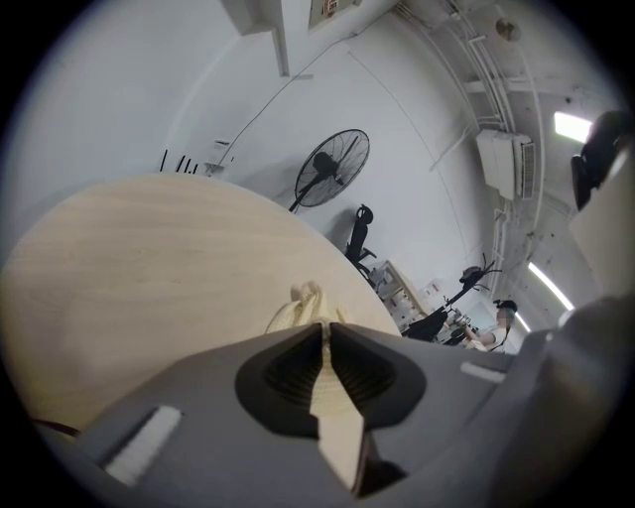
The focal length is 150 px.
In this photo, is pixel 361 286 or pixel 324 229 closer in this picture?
pixel 361 286

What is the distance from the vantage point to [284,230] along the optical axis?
1.574 feet

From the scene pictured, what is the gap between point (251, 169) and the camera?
49.82 inches

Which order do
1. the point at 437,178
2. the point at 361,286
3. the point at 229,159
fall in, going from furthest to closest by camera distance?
the point at 437,178 > the point at 229,159 > the point at 361,286

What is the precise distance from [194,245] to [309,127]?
58.52 inches

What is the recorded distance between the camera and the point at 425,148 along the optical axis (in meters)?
1.35

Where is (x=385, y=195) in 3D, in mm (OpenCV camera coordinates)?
(776, -688, 1663)

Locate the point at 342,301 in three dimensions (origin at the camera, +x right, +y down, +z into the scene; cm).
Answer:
(6.2, 14.0, 41.5)

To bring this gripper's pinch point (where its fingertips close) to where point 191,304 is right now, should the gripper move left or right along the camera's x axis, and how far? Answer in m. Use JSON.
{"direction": "left", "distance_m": 0.174}

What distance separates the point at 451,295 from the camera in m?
3.17

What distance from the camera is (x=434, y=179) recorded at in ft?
5.20

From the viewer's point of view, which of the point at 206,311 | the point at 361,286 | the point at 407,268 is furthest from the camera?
the point at 407,268

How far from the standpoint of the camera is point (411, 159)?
4.670 ft

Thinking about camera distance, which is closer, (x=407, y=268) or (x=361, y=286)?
(x=361, y=286)

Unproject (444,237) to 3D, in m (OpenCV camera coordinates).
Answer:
(2.206, -0.268, 2.211)

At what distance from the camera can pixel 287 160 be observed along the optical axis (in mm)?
1290

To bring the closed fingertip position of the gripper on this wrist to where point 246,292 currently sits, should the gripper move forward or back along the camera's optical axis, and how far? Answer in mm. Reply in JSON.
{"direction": "forward", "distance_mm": 118}

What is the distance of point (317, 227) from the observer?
178.8cm

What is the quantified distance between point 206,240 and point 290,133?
4.651ft

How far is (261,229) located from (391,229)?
196.1 cm

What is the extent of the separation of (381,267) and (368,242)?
59.7 centimetres

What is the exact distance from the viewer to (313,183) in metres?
1.10

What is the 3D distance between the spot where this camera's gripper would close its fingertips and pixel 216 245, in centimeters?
25.0

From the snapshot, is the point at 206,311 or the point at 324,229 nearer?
the point at 206,311

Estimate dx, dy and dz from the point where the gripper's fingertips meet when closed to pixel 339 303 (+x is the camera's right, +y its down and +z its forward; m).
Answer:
(0.043, 0.087, 0.289)

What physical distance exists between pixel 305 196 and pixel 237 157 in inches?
30.61

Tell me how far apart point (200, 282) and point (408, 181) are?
208.6cm
